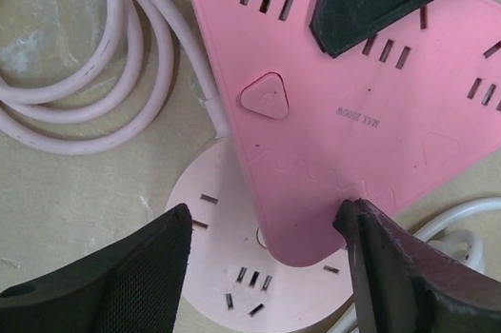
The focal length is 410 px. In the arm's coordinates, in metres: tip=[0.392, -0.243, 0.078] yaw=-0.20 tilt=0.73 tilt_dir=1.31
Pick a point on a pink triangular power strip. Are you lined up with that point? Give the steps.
Pink triangular power strip: pixel (403, 108)
Where the gripper would land if it went straight down: (274, 207)
Error right in the image: about 0.045 m
Error up in the image: about 0.036 m
Image right, in the arm's axes = (cos(yaw), sin(yaw)) = (cos(-0.20), sin(-0.20)) = (0.980, -0.199)
Image up, in the arm's axes = (-sin(yaw), cos(yaw)) = (0.199, 0.980)
Move = error right * image right + error up * image up = 0.045 * (0.980, -0.199) + 0.036 * (0.199, 0.980) = (0.051, 0.026) m
New position = tip + move = (0.392, -0.243) + (0.051, 0.026) = (0.443, -0.217) m
Length of the move = sqrt(0.051^2 + 0.026^2) = 0.057 m
Lined up (within 0.02 m)? 0.057 >= 0.02, so no
